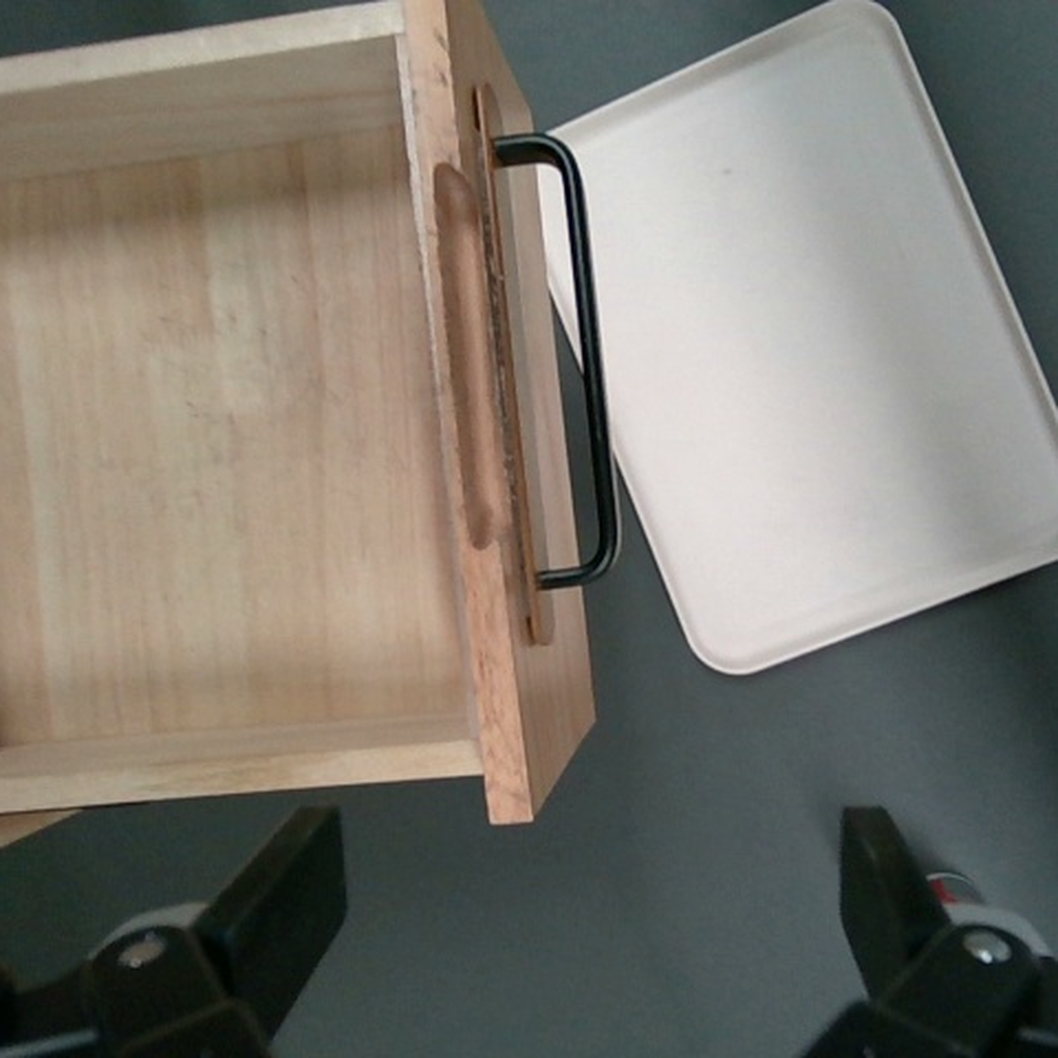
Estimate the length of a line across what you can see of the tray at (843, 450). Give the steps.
Physical span ~ 38.8 cm
Opposite edges: (693, 67), (907, 613)
Span in pixels = sqrt((907 - 693)**2 + (613 - 67)**2) = 586 px
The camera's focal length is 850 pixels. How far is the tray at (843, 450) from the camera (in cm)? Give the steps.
Depth = focal length * physical span / span in pixels = 850 * 38.8 / 586 = 56.3 cm
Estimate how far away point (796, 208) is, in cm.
55.7
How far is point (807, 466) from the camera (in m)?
0.560
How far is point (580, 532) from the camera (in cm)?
58.0
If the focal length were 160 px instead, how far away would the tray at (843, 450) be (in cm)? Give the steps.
Depth = focal length * physical span / span in pixels = 160 * 38.8 / 586 = 10.6 cm
